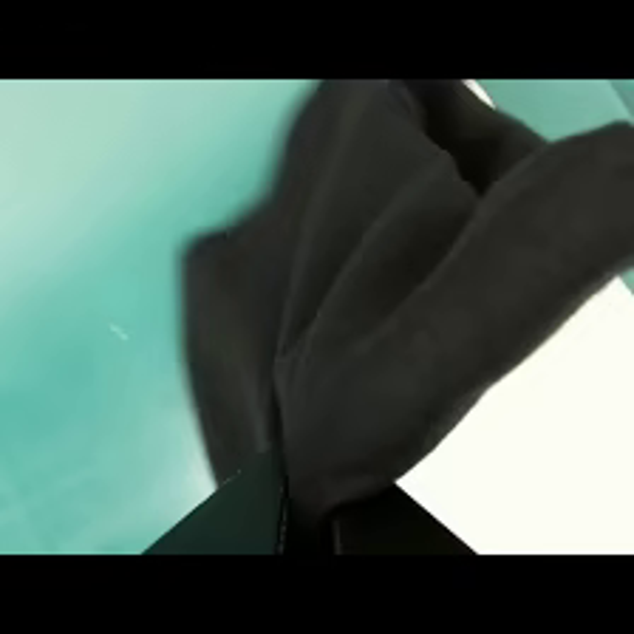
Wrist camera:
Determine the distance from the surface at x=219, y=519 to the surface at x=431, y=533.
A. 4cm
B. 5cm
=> A.
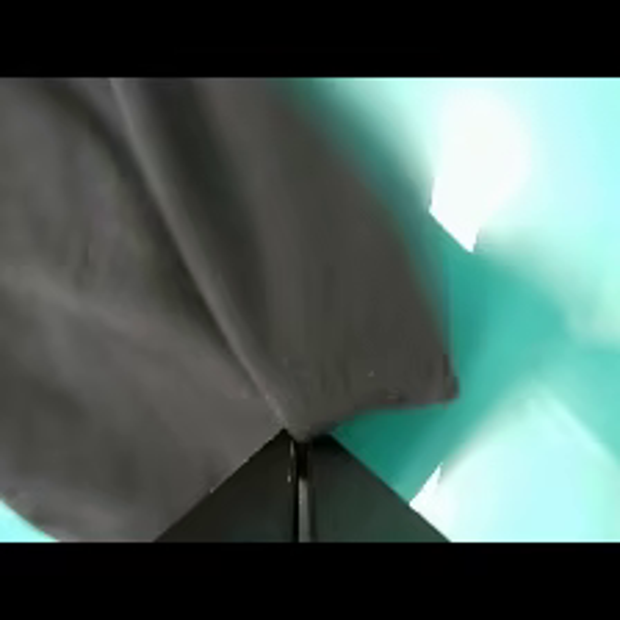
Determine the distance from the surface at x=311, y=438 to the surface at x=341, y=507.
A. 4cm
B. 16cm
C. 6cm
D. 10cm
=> A.
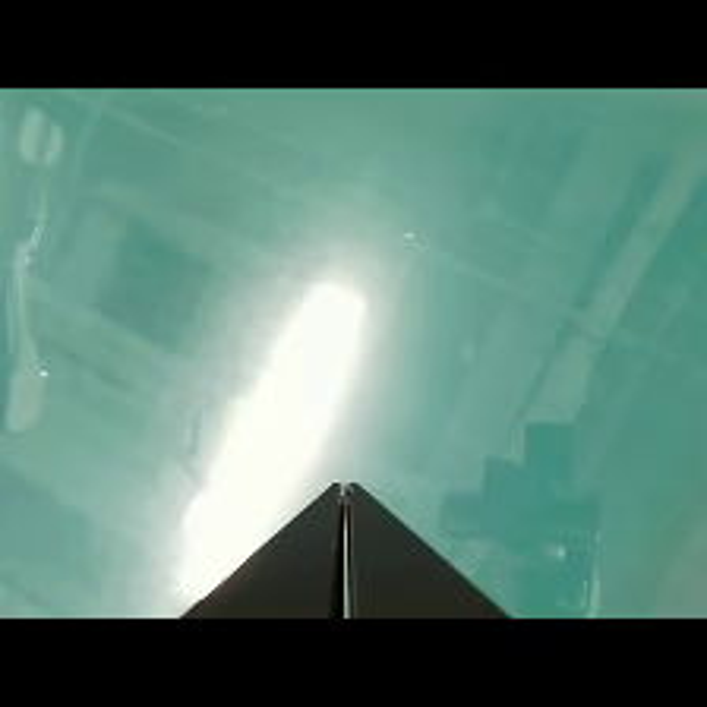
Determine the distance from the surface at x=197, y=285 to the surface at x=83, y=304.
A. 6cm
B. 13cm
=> A.
